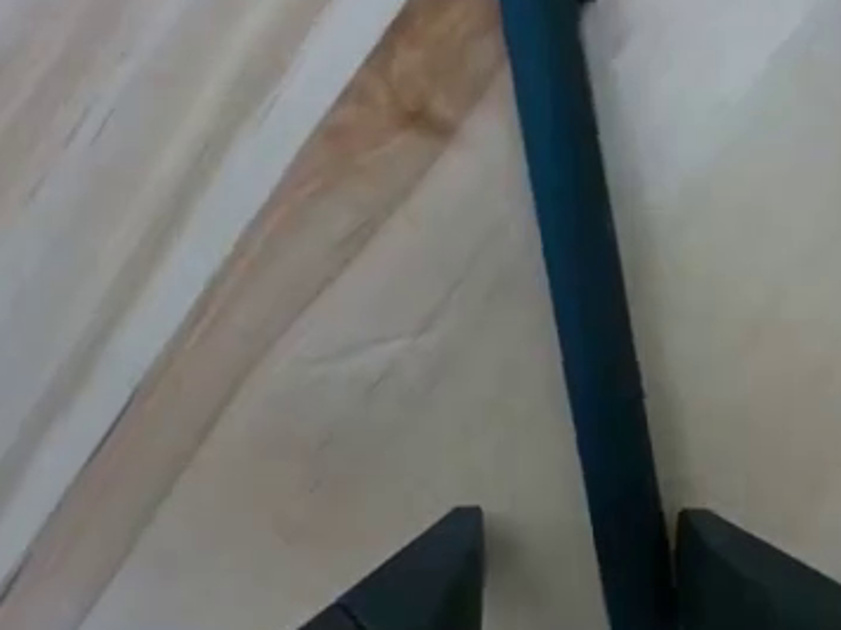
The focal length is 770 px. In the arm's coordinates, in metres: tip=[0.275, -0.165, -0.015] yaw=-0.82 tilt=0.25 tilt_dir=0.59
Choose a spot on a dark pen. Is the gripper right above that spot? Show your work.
Dark pen: at (587, 338)
Where the gripper would land: (593, 547)
Gap right in the picture ≈ -0.002 m
Gap up in the picture ≈ 0.030 m
Picture right, in the arm's axes = (cos(yaw), sin(yaw)) = (cos(-0.82), sin(-0.82)) = (0.682, -0.731)
Picture up, in the arm's axes = (-sin(yaw), cos(yaw)) = (0.731, 0.682)
Move = gap right × picture right + gap up × picture up = -0.002 × (0.682, -0.731) + 0.030 × (0.731, 0.682) = (0.021, 0.022) m
Target = tip + move = (0.275, -0.165) + (0.021, 0.022) = (0.296, -0.143) m
Length of the move = √(0.021² + 0.022²) = 0.030 m
Lined up (within 0.02 m)? 0.030 ≥ 0.02, so no
